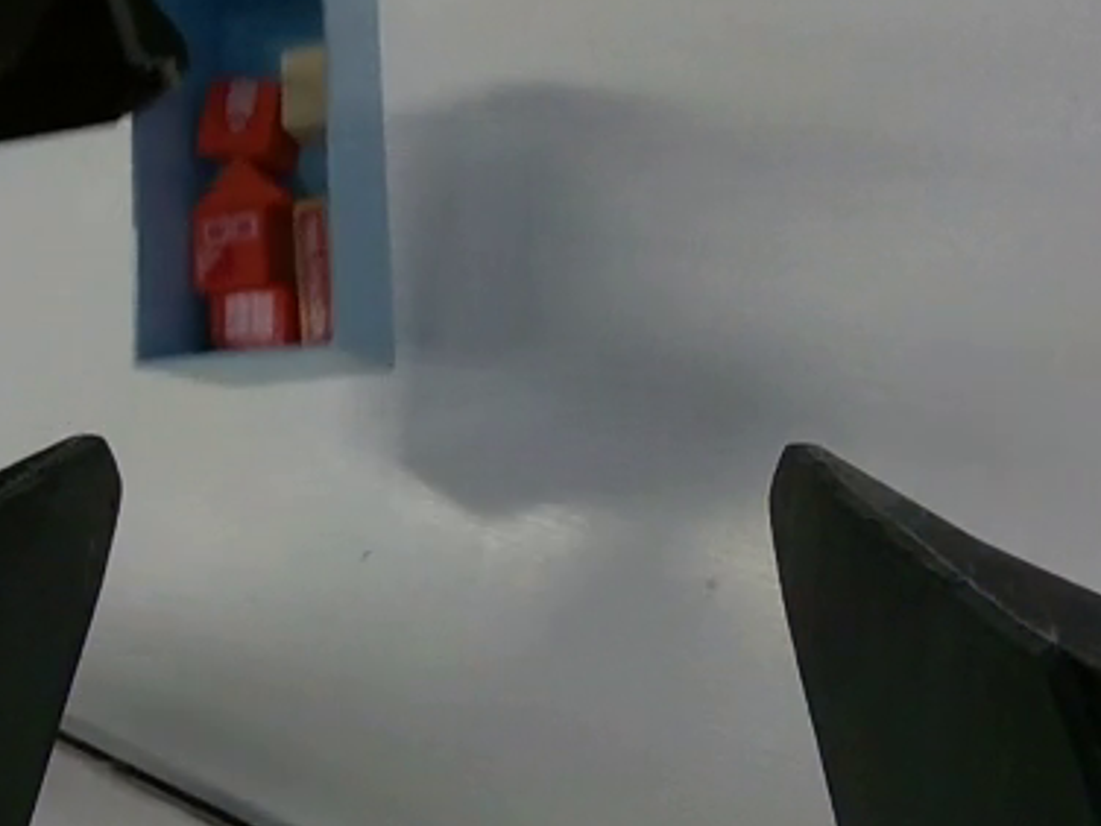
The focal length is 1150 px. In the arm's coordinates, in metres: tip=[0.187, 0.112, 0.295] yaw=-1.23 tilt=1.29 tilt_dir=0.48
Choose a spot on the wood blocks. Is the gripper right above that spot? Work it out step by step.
Wood blocks: at (241, 229)
Where the gripper would land: (855, 664)
Gap right in the picture ≈ -0.175 m
Gap up in the picture ≈ 0.147 m
Picture right, in the arm's axes = (cos(yaw), sin(yaw)) = (cos(-1.23), sin(-1.23)) = (0.334, -0.942)
Picture up, in the arm's axes = (-sin(yaw), cos(yaw)) = (0.942, 0.334)
Move = gap right × picture right + gap up × picture up = -0.175 × (0.334, -0.942) + 0.147 × (0.942, 0.334) = (0.080, 0.214) m
Goal = tip + move = (0.187, 0.112) + (0.080, 0.214) = (0.267, 0.326) m
Length of the move = √(0.080² + 0.214²) = 0.228 m
Lined up (within 0.02 m)? 0.228 ≥ 0.02, so no
